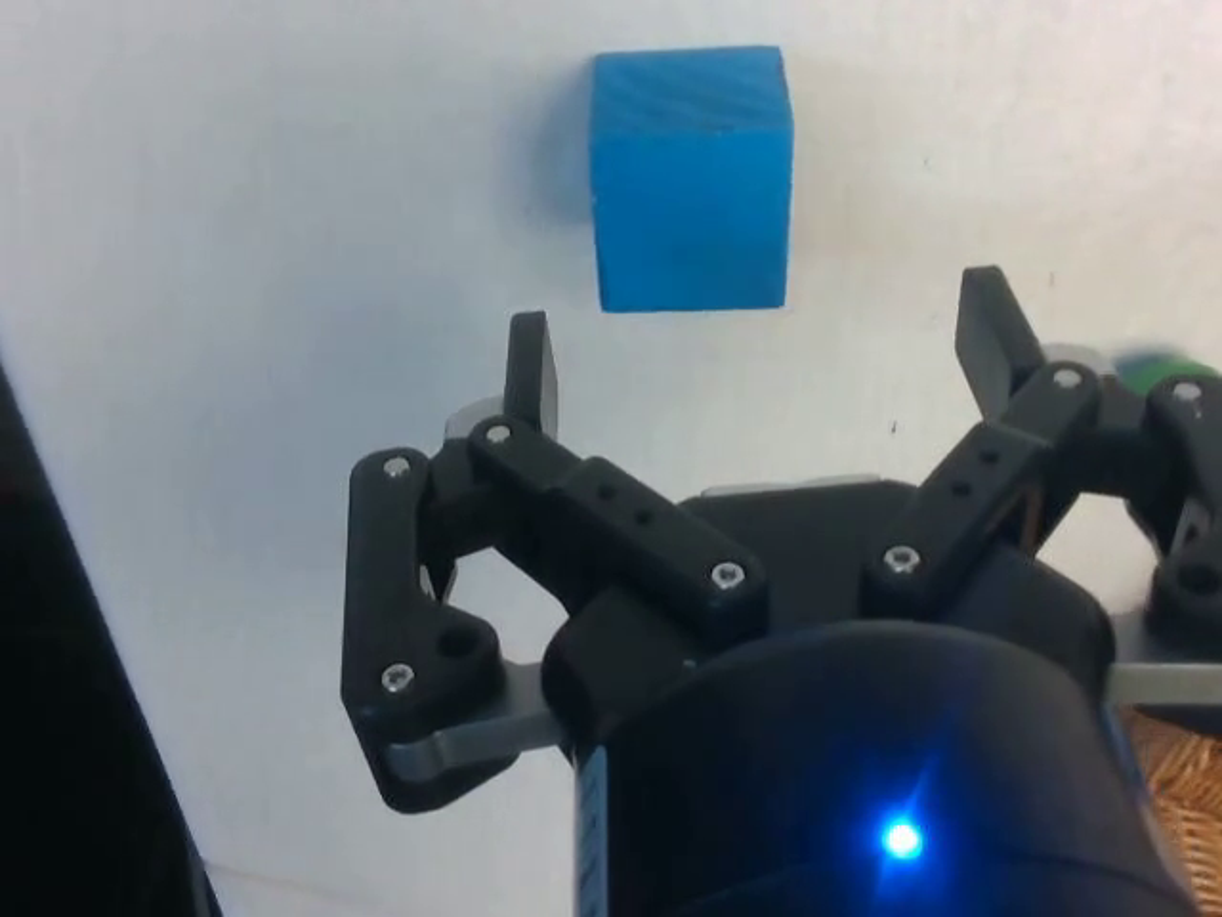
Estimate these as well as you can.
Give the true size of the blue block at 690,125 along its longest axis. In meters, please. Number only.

0.068

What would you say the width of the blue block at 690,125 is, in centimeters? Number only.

4.8

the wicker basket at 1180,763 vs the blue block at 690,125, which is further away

wicker basket

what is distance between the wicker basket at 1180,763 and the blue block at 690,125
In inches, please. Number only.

14.4

